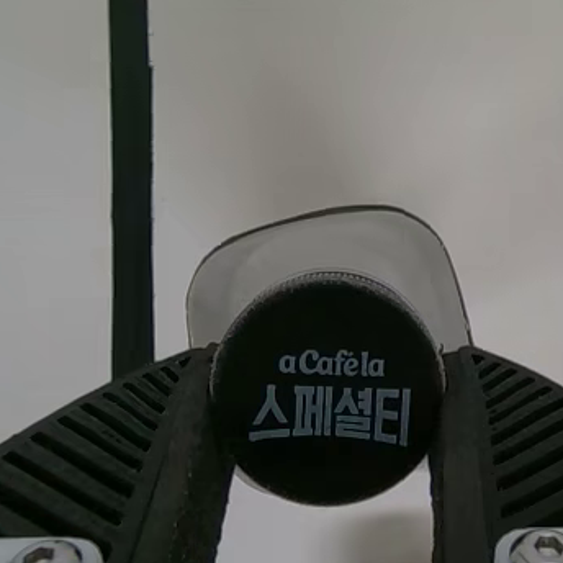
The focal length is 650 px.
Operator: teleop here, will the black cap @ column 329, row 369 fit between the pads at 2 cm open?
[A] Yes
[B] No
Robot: [B] No
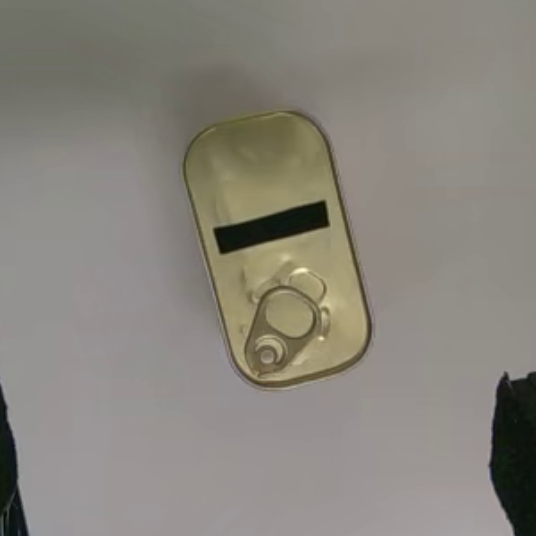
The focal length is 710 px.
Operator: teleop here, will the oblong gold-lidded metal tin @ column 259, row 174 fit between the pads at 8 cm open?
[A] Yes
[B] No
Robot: [A] Yes
